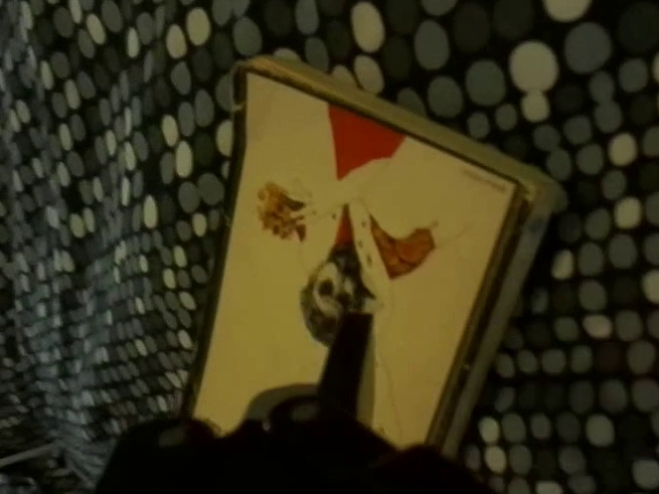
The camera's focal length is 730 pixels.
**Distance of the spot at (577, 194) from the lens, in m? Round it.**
~0.18 meters

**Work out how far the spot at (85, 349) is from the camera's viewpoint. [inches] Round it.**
~16 inches

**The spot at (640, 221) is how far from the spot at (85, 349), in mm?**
~325 millimeters

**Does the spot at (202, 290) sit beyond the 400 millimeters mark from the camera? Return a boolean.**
false

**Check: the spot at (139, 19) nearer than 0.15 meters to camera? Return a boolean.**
false

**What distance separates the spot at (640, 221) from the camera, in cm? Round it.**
~17 centimeters

